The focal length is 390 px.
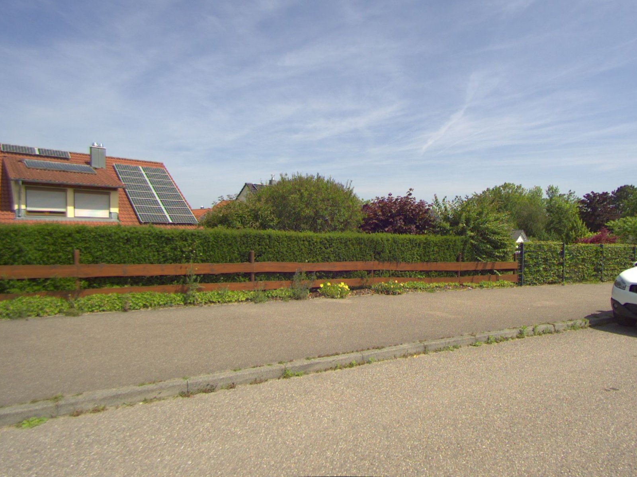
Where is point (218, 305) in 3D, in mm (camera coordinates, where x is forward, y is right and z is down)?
(7051, -1755, 1147)

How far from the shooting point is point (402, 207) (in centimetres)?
1215

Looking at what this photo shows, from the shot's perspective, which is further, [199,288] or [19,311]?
[199,288]

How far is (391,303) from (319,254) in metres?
2.00

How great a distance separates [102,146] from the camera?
23847mm

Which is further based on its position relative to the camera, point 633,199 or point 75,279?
point 633,199

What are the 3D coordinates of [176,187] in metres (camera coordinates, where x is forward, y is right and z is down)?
(25.19, -8.83, -3.09)

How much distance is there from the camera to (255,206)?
9.43 metres

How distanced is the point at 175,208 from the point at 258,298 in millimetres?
16626

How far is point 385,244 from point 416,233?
137 centimetres

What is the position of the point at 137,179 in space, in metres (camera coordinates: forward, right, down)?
(23.82, -10.61, -3.33)

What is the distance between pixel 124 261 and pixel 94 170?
17393 millimetres

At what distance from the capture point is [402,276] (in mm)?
9816

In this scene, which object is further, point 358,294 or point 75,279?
point 358,294

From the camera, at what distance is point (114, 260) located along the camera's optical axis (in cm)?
691

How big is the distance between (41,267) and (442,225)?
959 centimetres

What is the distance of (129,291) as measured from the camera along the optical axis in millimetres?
6877

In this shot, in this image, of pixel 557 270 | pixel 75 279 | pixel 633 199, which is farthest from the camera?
pixel 633 199

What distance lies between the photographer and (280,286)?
8188 millimetres

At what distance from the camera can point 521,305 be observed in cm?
792

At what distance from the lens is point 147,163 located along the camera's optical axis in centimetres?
2630

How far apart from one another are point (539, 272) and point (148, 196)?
1976 cm

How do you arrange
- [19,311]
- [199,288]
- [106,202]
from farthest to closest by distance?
[106,202] > [199,288] > [19,311]
